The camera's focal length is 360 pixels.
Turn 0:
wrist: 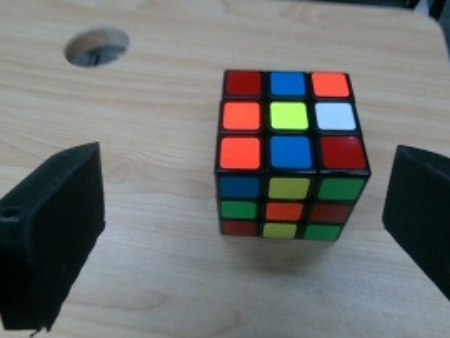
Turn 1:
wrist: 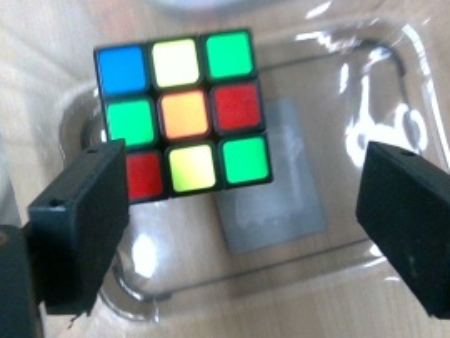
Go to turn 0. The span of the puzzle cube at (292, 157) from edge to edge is 2.2 in.
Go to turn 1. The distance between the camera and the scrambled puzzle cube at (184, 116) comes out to 5.0 in.
